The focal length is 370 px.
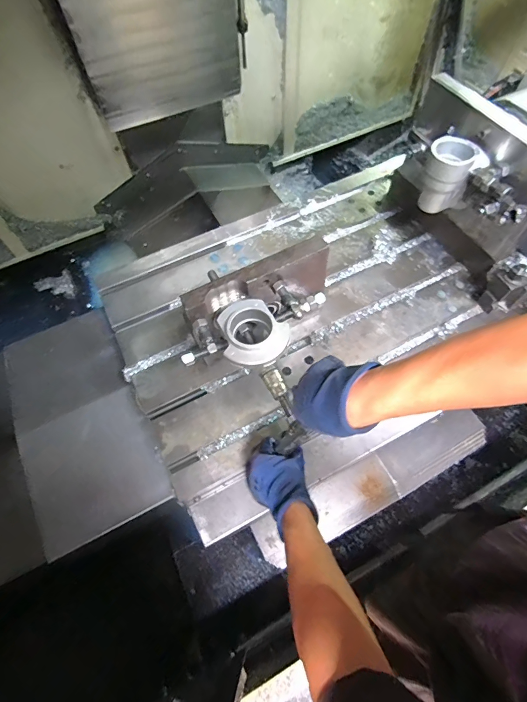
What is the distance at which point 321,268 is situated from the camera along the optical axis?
0.622m

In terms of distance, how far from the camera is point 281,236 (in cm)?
87.0

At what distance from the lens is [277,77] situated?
1236 millimetres

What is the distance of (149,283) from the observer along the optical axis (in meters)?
0.823

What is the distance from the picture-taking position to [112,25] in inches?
35.11

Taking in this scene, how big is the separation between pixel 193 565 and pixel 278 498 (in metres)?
0.578

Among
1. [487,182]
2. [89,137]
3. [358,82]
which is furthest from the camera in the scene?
[358,82]

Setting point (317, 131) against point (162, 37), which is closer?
point (162, 37)

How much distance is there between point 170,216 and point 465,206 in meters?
0.934

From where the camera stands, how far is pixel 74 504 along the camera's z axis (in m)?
0.666

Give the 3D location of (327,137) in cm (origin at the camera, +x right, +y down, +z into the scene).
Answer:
(26.2, -87.2, 149.4)

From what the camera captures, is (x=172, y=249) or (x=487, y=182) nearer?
(x=487, y=182)

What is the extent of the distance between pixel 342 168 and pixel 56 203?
3.945 ft

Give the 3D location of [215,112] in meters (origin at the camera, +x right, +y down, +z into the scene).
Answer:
(-0.164, -0.812, 1.244)

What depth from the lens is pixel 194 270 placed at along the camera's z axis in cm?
83.1

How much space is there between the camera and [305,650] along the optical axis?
0.331 m

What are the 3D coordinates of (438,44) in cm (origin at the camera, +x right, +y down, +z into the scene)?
(49.8, -87.5, 104.1)

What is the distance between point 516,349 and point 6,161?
135.4 cm

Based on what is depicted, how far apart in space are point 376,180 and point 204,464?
2.668 feet

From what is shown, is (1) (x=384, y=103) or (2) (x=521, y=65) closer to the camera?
(2) (x=521, y=65)

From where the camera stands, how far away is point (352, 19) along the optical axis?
1207 mm

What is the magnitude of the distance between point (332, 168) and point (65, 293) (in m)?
1.265

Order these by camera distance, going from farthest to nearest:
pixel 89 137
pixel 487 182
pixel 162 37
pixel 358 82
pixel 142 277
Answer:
pixel 358 82 > pixel 89 137 > pixel 162 37 > pixel 142 277 > pixel 487 182
